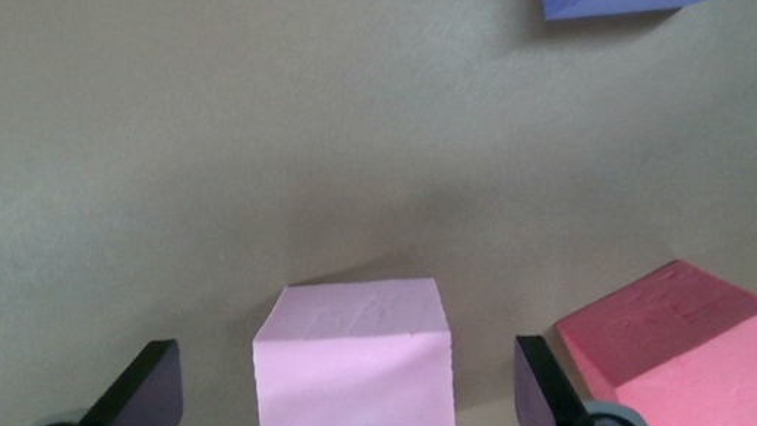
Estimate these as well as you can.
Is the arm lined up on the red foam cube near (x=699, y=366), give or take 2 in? no
